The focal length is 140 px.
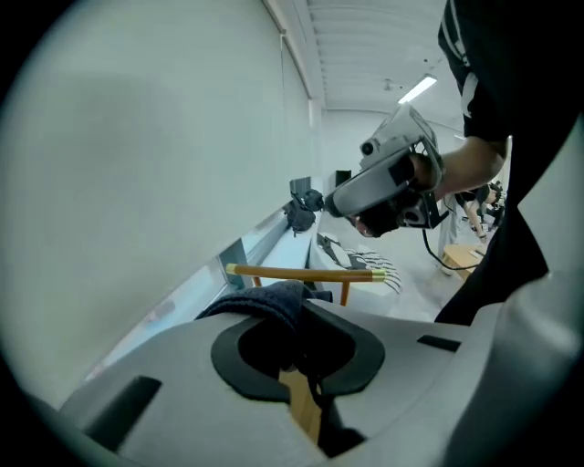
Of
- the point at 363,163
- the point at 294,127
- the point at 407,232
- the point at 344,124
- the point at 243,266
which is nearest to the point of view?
the point at 363,163

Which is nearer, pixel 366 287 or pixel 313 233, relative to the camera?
pixel 366 287

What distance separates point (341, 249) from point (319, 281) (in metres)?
1.03

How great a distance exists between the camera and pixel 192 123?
1.015 ft

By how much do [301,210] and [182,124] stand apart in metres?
1.27

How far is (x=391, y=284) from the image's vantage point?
962 mm

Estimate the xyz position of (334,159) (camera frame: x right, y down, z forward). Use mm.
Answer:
(1054, -1796, 3127)

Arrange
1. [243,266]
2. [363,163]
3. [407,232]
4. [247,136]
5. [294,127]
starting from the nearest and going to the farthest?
[363,163] < [243,266] < [247,136] < [294,127] < [407,232]

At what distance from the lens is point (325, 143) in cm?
306.2

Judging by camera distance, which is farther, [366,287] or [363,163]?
[366,287]

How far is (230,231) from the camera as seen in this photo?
1.784ft

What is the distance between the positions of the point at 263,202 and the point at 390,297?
1.14m

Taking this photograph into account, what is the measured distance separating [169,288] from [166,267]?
59mm

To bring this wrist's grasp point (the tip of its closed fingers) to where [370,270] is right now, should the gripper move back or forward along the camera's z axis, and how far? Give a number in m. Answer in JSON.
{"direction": "forward", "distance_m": 0.174}

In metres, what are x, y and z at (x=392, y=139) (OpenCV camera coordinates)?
(0.125, -0.115, 0.130)

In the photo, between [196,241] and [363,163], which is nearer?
[363,163]

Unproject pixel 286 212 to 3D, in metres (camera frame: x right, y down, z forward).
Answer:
(-0.054, -0.194, 1.452)

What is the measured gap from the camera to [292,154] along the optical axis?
1310 millimetres

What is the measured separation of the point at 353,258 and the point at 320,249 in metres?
0.47

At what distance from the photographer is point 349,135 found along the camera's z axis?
2848 mm

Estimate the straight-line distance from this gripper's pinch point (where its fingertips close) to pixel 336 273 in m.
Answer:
0.21

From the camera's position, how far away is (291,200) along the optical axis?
1.37 m

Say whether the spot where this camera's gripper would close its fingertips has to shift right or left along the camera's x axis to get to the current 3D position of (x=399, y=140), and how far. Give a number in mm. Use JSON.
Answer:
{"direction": "right", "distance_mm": 118}

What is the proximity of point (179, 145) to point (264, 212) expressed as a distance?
22.46 inches

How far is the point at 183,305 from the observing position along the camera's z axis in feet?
1.68

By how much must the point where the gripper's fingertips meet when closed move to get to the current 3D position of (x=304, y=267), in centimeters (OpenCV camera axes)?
(8.6, 22.6, 91.9)

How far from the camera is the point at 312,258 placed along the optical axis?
1.10m
